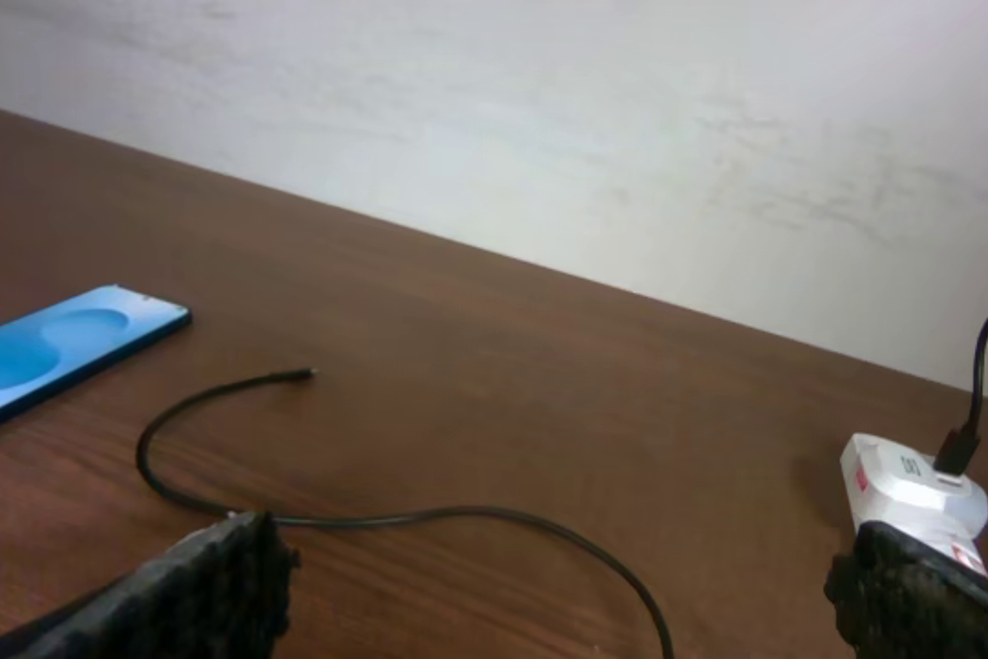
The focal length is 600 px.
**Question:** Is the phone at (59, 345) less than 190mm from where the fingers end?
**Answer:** nope

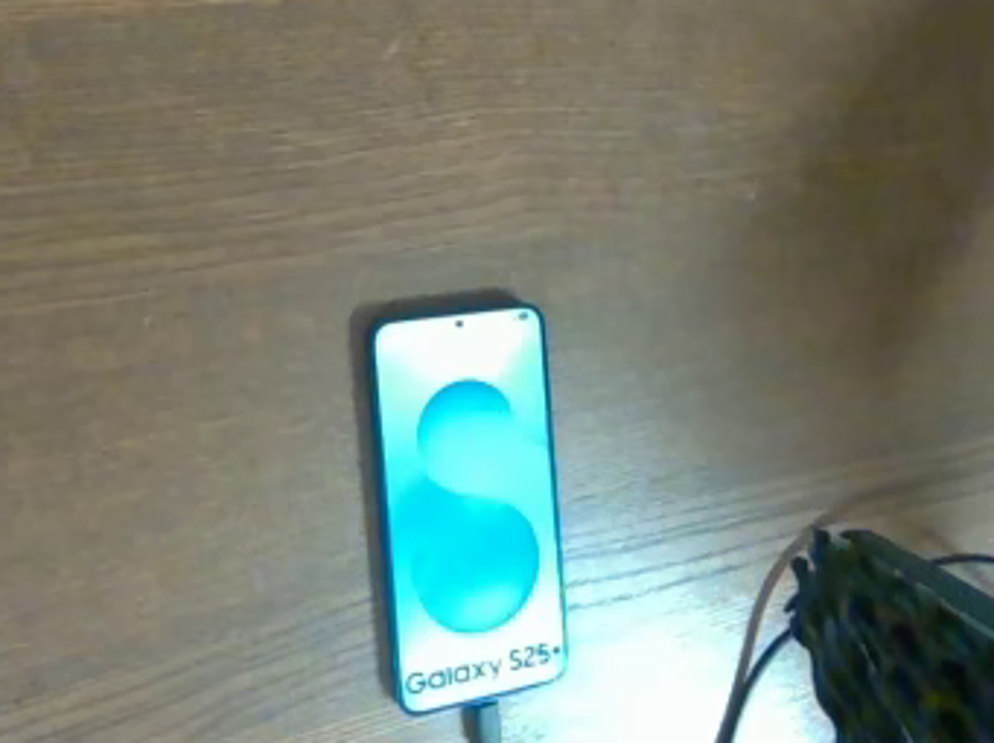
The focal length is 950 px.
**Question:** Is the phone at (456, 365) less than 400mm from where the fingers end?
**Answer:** yep

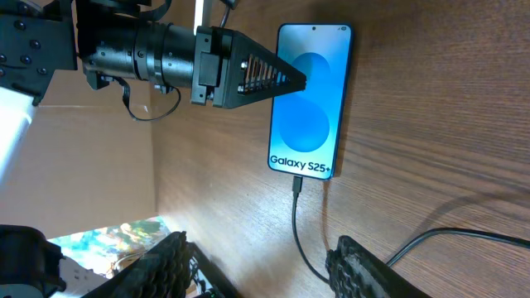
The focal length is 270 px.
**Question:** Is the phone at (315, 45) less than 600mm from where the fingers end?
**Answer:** yep

